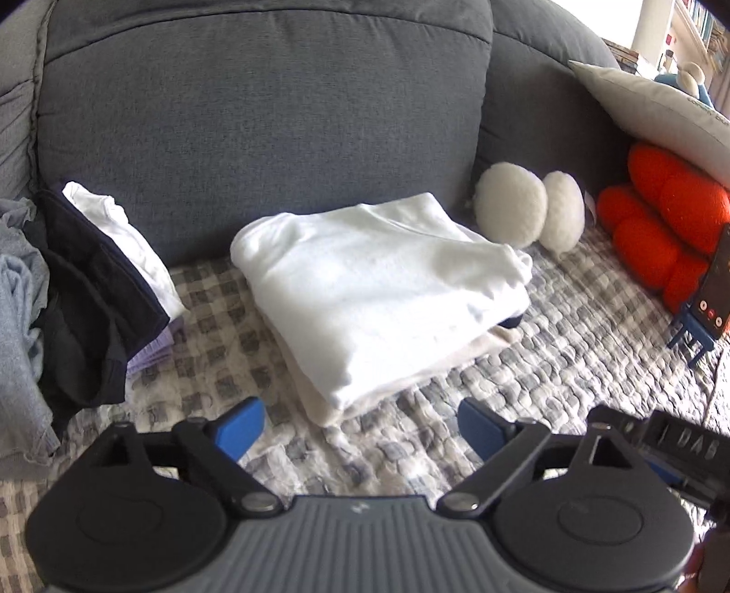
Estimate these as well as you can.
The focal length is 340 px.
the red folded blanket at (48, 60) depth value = No red folded blanket in this image.
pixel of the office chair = Office chair not visible.
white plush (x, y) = (530, 209)
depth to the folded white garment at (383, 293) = 220 millimeters.
